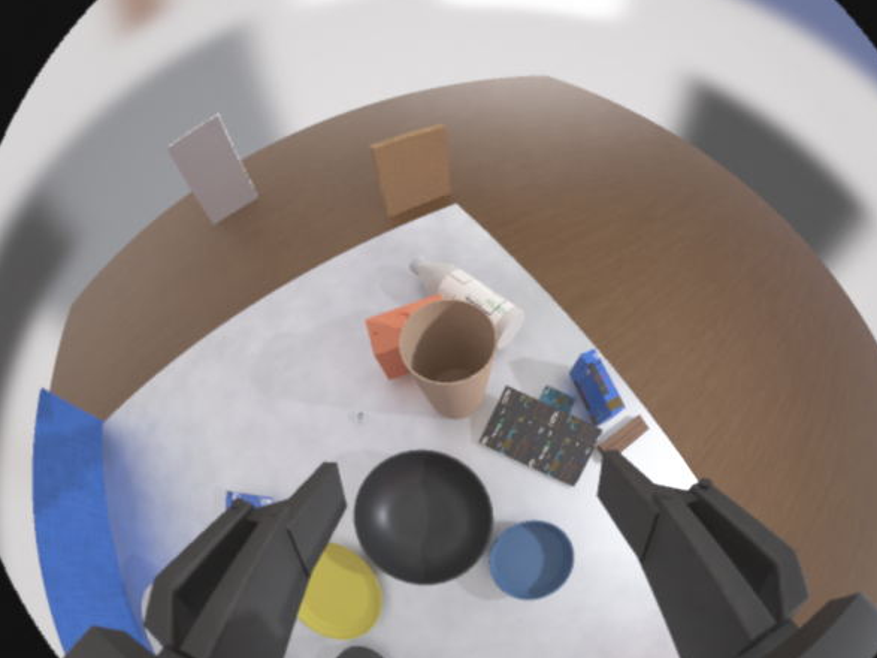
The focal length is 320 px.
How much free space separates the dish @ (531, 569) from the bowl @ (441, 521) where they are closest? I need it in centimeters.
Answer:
1.2
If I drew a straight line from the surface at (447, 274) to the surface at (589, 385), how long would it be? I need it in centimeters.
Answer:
25.4
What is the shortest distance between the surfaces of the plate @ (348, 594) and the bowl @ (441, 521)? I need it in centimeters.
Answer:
3.3
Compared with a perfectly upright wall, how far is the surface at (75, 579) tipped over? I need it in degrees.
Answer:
0
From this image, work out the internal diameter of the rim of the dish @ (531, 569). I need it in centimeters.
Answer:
9.6
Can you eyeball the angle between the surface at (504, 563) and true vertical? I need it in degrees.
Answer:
89
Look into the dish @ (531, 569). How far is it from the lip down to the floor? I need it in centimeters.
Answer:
2.3
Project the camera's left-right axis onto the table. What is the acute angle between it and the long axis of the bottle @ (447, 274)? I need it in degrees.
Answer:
45
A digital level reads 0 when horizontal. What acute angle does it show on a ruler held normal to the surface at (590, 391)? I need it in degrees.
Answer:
1
